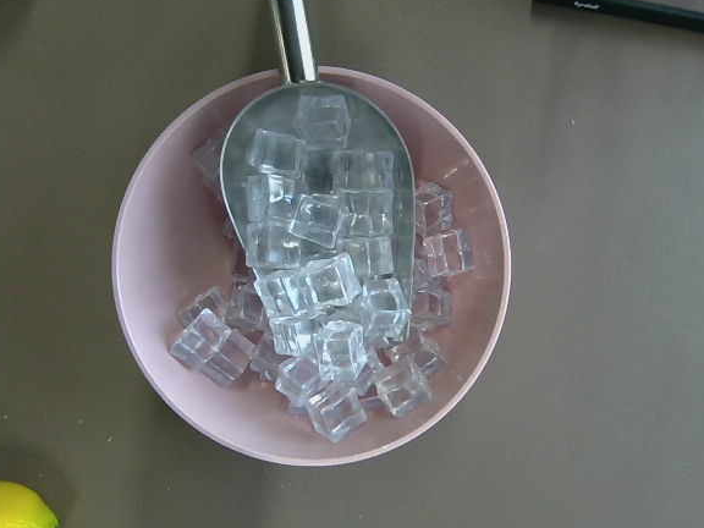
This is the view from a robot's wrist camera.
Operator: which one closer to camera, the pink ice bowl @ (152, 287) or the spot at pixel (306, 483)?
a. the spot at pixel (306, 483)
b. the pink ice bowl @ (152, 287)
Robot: b. the pink ice bowl @ (152, 287)
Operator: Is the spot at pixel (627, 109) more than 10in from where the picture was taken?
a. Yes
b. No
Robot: a. Yes
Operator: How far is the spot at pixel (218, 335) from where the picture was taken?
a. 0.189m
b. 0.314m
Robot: b. 0.314m
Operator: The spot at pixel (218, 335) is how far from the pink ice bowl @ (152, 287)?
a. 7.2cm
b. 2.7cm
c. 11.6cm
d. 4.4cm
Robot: d. 4.4cm
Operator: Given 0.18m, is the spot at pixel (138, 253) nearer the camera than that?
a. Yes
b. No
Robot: b. No
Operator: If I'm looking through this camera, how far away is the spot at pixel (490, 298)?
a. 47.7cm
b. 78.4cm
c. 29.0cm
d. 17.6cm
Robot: c. 29.0cm
